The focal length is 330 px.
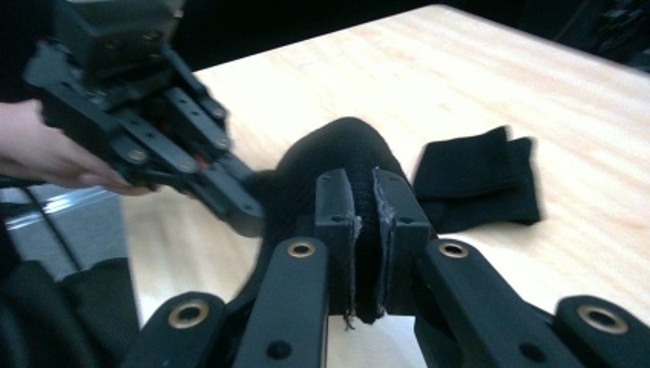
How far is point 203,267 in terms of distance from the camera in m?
0.253

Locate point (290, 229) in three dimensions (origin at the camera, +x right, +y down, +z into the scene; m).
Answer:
(-0.010, 0.013, 0.097)

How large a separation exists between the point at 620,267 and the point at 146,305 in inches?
13.09

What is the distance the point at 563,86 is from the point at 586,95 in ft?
0.089

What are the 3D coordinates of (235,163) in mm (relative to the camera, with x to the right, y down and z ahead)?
(-50, -12, 188)

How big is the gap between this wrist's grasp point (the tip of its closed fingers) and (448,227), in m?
0.169

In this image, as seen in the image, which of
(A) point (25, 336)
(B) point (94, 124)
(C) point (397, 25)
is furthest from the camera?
(C) point (397, 25)

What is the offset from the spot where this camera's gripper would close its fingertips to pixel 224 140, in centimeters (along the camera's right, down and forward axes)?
(-6.5, -3.3, 7.5)

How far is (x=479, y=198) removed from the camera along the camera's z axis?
0.821ft

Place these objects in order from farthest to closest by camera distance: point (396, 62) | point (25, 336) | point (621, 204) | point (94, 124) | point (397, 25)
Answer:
1. point (397, 25)
2. point (396, 62)
3. point (621, 204)
4. point (25, 336)
5. point (94, 124)

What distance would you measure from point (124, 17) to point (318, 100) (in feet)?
0.913

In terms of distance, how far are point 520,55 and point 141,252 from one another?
20.46 inches

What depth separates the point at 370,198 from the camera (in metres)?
0.093

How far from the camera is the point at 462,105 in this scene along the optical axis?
1.266 ft

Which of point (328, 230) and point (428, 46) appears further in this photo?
point (428, 46)

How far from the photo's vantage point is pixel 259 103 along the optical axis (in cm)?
41.1

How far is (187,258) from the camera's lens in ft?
0.852

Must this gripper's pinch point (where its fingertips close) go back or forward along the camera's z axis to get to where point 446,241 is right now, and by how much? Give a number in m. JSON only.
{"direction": "back", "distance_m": 0.037}

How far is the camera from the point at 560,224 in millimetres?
259

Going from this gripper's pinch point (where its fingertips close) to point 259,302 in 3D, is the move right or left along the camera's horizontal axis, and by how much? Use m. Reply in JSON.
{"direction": "left", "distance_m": 0.020}

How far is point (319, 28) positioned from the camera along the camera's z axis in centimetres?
66.2

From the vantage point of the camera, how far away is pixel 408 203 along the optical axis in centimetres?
8.3

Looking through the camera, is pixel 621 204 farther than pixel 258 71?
No

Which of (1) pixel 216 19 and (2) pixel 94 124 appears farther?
(1) pixel 216 19

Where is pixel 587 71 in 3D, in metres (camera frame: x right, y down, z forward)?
(0.338, -0.146, 0.422)

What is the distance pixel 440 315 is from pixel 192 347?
0.047 meters

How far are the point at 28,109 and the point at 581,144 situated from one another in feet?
1.484
